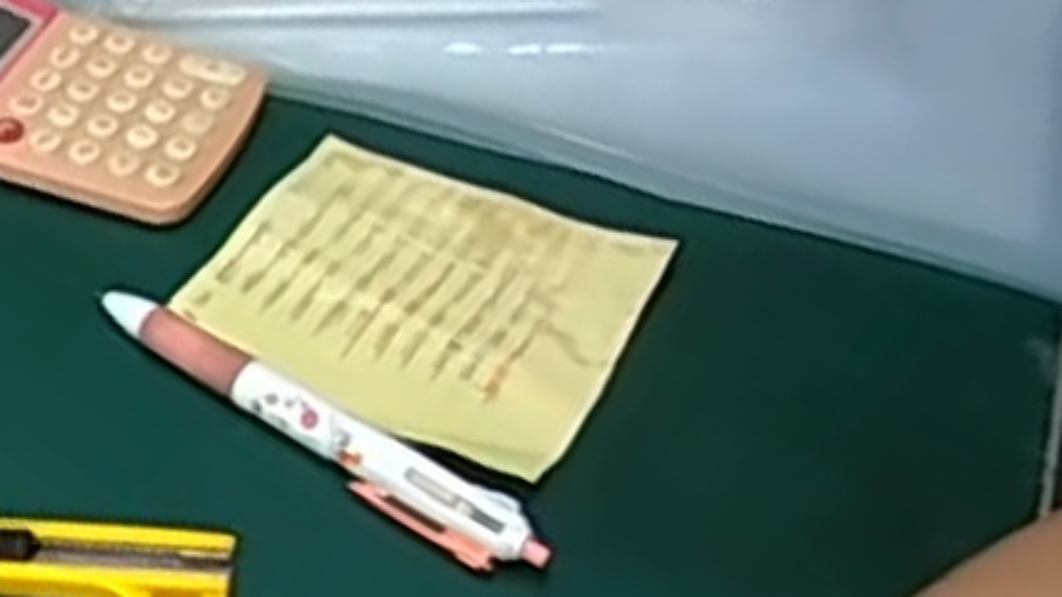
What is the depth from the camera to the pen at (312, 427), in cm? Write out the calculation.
Edge pixels: (107, 293), (546, 566)
True size parallel to the image plane: about 13.5 cm
Size in pixels = sqrt((546 - 107)^2 + (566 - 293)^2) = 517 px
Focal length: about 1750 px
Depth = focal length * true size / size in pixels = 1750 * 13.5 / 517 = 45.7 cm
